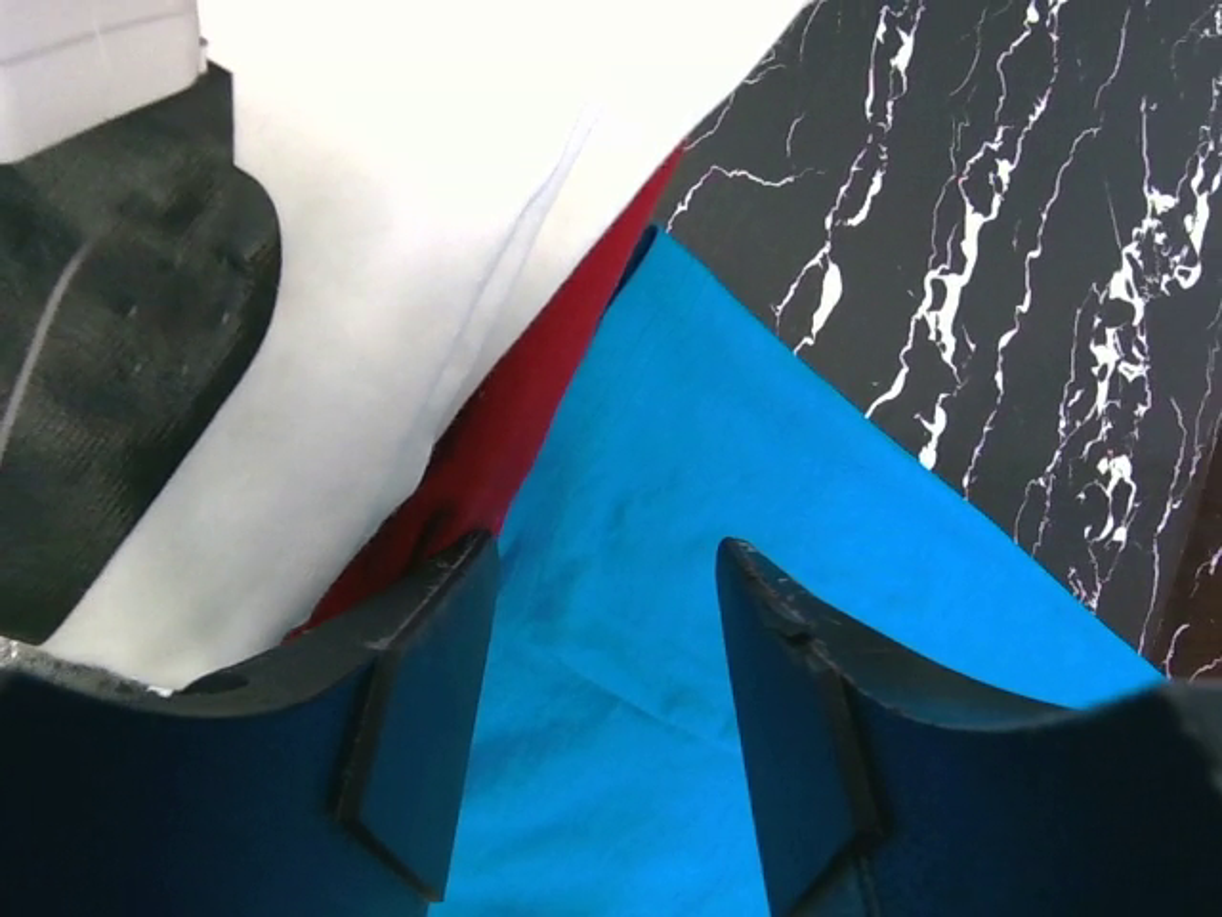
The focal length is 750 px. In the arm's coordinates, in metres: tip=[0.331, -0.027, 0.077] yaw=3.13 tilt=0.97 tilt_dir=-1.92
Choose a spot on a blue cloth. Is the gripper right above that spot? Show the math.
Blue cloth: pixel (694, 438)
Spot straight below the gripper: (510, 540)
Offset right in the image ~ 0.060 m
Offset up in the image ~ 0.031 m
Image right, in the arm's axes = (cos(yaw), sin(yaw)) = (cos(3.13), sin(3.13)) = (-1.000, 0.012)
Image up, in the arm's axes = (-sin(yaw), cos(yaw)) = (-0.012, -1.000)
Move = offset right * image right + offset up * image up = 0.060 * (-1.000, 0.012) + 0.031 * (-0.012, -1.000) = (-0.060, -0.030) m
Goal = tip + move = (0.331, -0.027) + (-0.060, -0.030) = (0.271, -0.057) m
Distance to move = sqrt((-0.060)**2 + (-0.030)**2) = 0.067 m
Lined up (within 0.02 m)? 0.067 >= 0.02, so no
